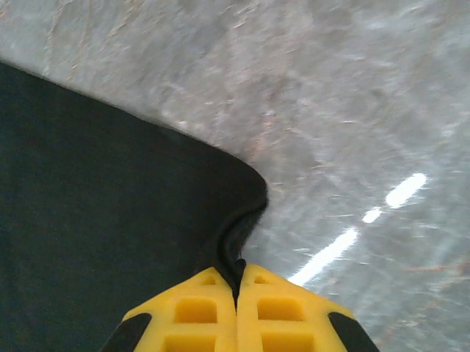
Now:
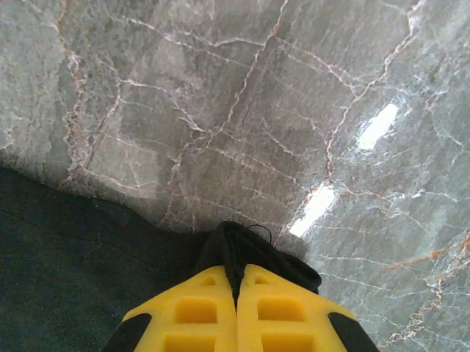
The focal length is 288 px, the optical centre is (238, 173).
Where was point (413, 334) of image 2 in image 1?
[415, 323]
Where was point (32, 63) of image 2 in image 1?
[248, 109]
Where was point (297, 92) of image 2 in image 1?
[378, 154]
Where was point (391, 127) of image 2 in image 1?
[425, 184]
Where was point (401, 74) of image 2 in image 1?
[436, 157]
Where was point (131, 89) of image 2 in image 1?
[292, 133]
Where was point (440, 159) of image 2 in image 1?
[451, 208]
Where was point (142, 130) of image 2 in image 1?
[290, 154]
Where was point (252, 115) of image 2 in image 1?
[351, 160]
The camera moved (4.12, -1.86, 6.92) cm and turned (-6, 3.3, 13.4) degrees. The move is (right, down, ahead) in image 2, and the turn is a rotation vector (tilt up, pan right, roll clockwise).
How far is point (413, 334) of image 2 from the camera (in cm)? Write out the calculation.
In image 1: (415, 323)
Lens distortion: small
Corrected for the turn = (415, 323) rotated by (6, -3.3, -13.4) degrees = (411, 243)
Shift in y = 243 - 334 = -91 px
Pixels from centre = 243 - 173 = 70 px
Depth = (focal length * move down - pixels from centre * move ahead) / shift = (288 * (-1.86) - 70 * 6.92) / (-91) = (-535.68 - 484.4) / (-91) = -1020.08 / (-91) = 11.2 cm
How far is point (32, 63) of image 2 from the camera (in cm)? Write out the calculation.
In image 1: (248, 109)
Lens distortion: small
Corrected for the turn = (248, 109) rotated by (6, -3.3, -13.4) degrees = (212, 78)
Shift in x = 212 - 32 = 180 px
Pixels from centre = 212 - 238 = -26 px
Depth = (focal length * move right - pixels from centre * move ahead) / shift = (288 * 4.12 - (-26) * 6.92) / 180 = (1186.56 - (-179.92)) / 180 = 1366.48 / 180 = 7.6 cm
